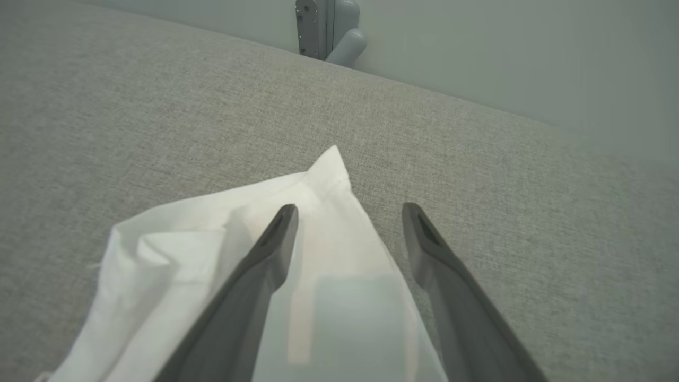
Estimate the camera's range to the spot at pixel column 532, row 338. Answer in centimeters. 10.5 centimeters.
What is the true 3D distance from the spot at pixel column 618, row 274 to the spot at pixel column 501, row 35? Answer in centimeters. 28.8 centimeters.
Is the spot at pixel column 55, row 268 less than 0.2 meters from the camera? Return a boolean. True
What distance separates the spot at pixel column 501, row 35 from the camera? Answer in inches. 11.5 inches.
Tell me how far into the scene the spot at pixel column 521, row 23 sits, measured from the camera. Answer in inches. 10.9 inches.
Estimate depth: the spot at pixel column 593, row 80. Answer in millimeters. 299 millimeters.
